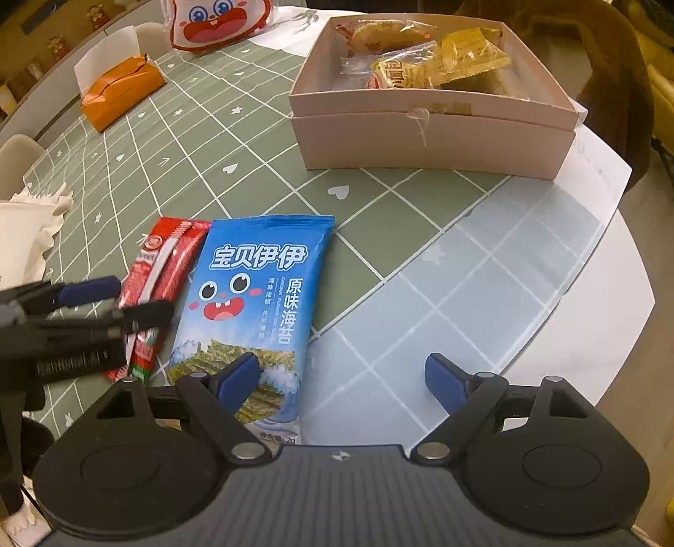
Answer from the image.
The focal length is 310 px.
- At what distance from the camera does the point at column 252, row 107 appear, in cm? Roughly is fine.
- It's about 30 centimetres away.
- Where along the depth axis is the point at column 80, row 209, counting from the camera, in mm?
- It's 292 millimetres away.
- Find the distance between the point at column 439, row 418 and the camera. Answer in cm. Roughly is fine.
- Maybe 15 centimetres.
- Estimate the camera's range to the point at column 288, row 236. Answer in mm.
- 192 millimetres.
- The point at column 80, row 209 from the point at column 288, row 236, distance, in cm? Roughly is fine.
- approx 32 centimetres
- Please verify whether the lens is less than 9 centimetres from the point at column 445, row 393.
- No
